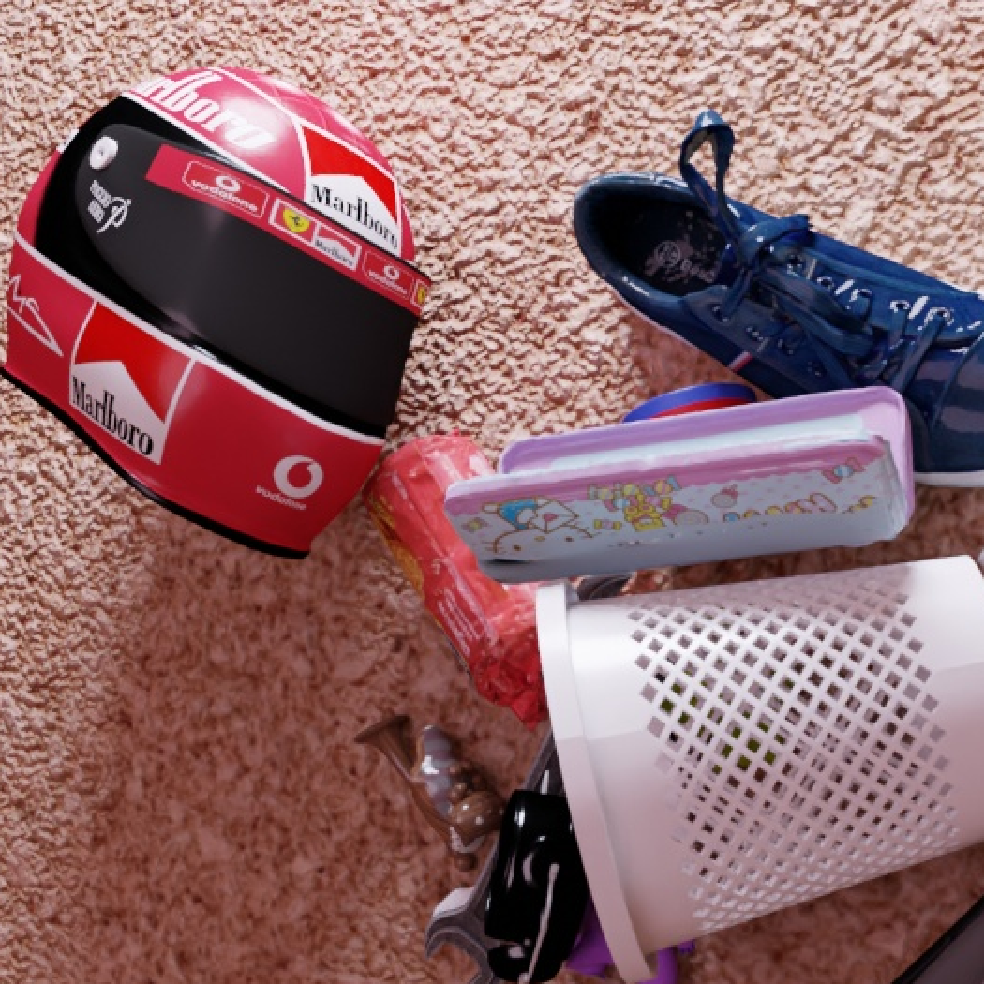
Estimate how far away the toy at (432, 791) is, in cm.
99.2
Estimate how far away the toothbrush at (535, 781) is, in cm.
97.4
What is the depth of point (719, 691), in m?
0.91
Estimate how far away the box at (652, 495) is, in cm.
81.6
